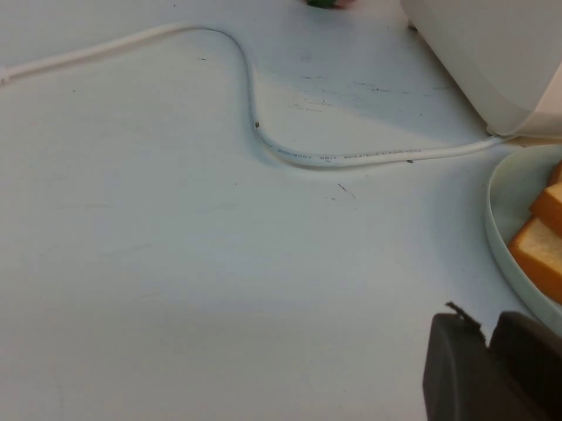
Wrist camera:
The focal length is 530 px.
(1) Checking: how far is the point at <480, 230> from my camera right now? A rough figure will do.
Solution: 31 cm
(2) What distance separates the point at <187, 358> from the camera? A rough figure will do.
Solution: 21 cm
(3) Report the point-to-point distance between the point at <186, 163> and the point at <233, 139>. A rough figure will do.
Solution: 4 cm
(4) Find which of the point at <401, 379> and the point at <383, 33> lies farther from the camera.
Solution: the point at <383, 33>
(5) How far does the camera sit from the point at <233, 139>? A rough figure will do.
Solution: 32 cm
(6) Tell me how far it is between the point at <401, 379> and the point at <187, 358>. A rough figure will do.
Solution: 9 cm
